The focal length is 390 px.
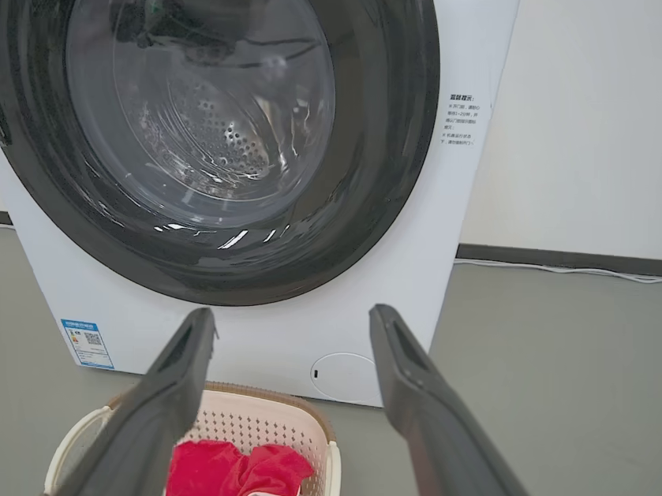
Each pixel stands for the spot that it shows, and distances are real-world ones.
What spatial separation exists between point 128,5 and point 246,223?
26.8 centimetres

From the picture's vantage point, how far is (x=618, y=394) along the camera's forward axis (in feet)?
2.43

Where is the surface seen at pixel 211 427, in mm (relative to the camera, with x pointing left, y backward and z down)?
(174, -535, 262)

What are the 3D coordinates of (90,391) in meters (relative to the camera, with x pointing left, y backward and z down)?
(0.455, -0.666, 0.270)

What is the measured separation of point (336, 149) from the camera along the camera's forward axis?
44.7 centimetres

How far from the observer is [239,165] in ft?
1.64

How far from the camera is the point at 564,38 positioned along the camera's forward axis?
0.95 meters

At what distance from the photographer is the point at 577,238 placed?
1.22 meters

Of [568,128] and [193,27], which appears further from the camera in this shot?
[568,128]

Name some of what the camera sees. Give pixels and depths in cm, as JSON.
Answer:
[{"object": "basket", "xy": [261, 425], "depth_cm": 52.0}]

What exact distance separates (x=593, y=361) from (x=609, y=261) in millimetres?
545

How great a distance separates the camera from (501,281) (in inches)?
42.65

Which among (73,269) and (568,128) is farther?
(568,128)

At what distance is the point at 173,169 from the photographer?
19.76 inches

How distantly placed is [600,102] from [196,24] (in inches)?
39.15

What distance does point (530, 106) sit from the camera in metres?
1.04

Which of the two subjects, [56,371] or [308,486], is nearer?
[308,486]

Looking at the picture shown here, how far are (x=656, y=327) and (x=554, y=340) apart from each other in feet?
0.87
